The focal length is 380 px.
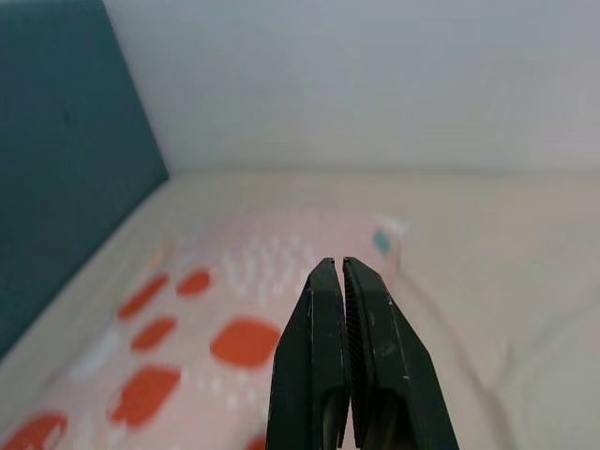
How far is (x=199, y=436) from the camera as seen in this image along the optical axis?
27.9cm

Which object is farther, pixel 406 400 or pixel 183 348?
pixel 183 348

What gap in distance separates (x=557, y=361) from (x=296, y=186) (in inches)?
23.03

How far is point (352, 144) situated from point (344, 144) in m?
0.02

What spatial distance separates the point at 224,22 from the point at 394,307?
865 millimetres

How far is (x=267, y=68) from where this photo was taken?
835 millimetres

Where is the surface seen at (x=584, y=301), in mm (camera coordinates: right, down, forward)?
(405, 115, 543)

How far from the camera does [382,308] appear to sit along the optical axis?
0.08 m

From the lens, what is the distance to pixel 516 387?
45.1cm

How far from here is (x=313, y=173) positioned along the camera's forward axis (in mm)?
920

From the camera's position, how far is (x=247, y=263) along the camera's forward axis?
451 mm

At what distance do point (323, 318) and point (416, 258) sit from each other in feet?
1.99

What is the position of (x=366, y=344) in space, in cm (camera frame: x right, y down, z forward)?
(1.3, 2.4, 7.4)

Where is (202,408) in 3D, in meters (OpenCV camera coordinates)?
(-0.079, 0.148, 0.300)

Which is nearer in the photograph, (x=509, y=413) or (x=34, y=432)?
(x=34, y=432)

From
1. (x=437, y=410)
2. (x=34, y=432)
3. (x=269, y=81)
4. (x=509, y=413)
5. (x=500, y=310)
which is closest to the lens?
(x=437, y=410)

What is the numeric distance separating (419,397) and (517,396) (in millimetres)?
476

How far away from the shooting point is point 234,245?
48.7 cm

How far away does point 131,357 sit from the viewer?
0.36 meters

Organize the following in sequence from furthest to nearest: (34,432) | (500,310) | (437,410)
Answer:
(500,310) → (34,432) → (437,410)

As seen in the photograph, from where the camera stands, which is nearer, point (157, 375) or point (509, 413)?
point (157, 375)

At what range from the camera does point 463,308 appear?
0.56 m

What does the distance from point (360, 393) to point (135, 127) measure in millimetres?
957
